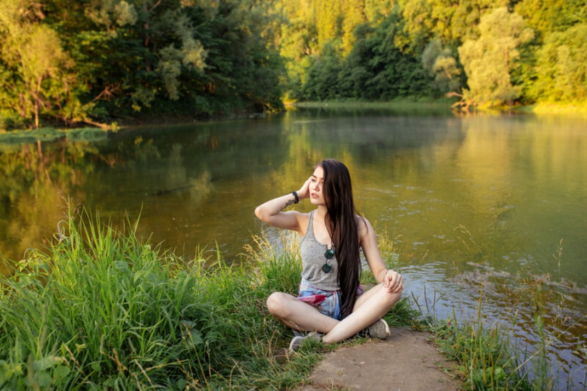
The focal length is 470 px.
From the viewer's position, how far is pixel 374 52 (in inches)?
2621

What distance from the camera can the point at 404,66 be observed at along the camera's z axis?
6069cm

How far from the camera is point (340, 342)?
3094 millimetres

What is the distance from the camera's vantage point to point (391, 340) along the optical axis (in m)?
3.16

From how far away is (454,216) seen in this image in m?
7.71

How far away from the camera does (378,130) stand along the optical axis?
23578mm

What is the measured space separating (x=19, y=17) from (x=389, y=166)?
17.8 meters

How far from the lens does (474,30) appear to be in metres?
47.8

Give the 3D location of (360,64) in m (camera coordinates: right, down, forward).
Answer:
(9.65, -18.93, 67.69)

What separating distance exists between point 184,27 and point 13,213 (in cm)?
2272

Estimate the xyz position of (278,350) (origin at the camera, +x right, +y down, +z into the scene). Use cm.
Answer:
(-10, 102, 308)

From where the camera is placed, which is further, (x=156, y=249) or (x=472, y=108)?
(x=472, y=108)

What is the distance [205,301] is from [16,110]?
79.2 ft

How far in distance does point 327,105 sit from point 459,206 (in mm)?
59425

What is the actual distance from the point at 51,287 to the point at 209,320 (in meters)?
0.92

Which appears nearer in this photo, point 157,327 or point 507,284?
point 157,327

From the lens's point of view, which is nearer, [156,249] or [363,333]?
[363,333]

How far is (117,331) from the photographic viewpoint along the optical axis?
236 cm

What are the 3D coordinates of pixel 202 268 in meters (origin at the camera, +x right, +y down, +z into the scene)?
(-0.77, 0.61, 3.94)

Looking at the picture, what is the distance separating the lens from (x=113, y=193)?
10008 millimetres

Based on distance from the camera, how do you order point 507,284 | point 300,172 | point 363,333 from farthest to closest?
point 300,172 → point 507,284 → point 363,333

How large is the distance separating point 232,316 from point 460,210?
577 centimetres

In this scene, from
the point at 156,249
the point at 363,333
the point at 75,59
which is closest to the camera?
the point at 363,333
